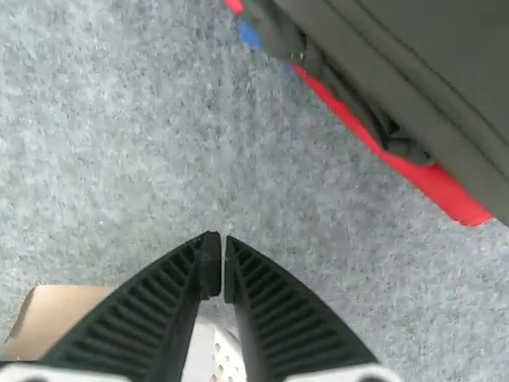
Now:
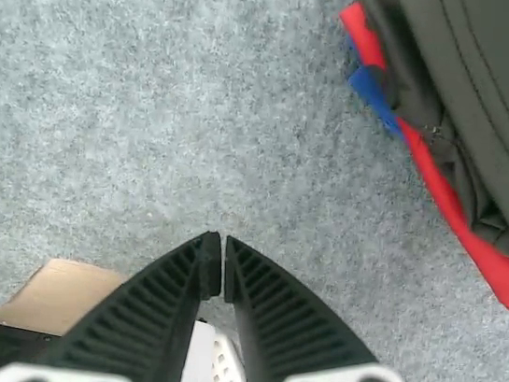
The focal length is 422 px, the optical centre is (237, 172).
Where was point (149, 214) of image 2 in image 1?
[101, 222]
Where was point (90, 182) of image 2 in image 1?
[39, 206]
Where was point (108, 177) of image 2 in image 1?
[53, 197]
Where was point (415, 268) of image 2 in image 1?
[382, 210]
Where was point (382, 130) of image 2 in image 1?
[295, 76]
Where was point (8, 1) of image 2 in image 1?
out of view
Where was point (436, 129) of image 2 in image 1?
[303, 54]
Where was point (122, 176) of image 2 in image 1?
[65, 193]
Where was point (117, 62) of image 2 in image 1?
[21, 85]
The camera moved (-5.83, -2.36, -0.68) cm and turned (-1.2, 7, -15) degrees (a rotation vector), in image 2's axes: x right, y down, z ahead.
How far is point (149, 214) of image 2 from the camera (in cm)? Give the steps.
Same point in image 1: (101, 222)
Lens distortion: small
Without the rotation = (101, 222) rotated by (1.2, -7, 15) degrees = (35, 170)
Shift in x = 35 - 149 = -114 px
Pixels from centre = 35 - 237 = -202 px
Depth = (focal length * move right - pixels from centre * move ahead) / shift = (422 * (-5.83) - (-202) * (-0.68)) / (-114) = (-2460.26 - 137.36) / (-114) = -2597.62 / (-114) = 22.8 cm
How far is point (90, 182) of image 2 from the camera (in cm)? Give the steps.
Same point in image 1: (39, 206)
Lens distortion: small
Without the rotation = (39, 206) rotated by (1.2, -7, 15) degrees = (-29, 136)
Shift in x = -29 - 90 = -119 px
Pixels from centre = -29 - 237 = -266 px
Depth = (focal length * move right - pixels from centre * move ahead) / shift = (422 * (-5.83) - (-266) * (-0.68)) / (-119) = (-2460.26 - 180.88) / (-119) = -2641.14 / (-119) = 22.2 cm
